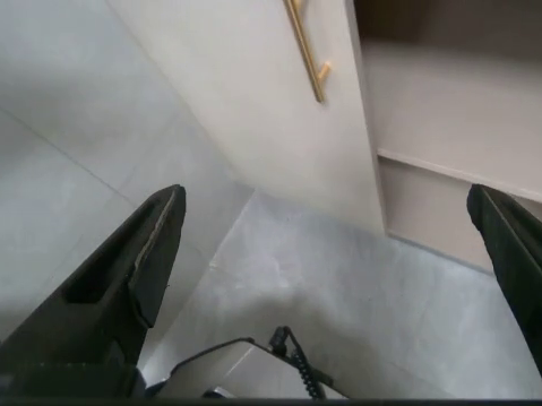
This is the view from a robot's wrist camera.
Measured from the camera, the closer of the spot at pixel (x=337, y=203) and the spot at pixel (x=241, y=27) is the spot at pixel (x=241, y=27).
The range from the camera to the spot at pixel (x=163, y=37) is 0.56 m.
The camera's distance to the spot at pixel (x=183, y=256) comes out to 0.96 m.
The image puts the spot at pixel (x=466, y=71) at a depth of 0.57 m.
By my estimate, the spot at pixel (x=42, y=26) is 0.56 m from the camera.
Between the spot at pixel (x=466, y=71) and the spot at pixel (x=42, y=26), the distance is 0.65 m.
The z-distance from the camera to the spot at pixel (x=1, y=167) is 0.59 m.
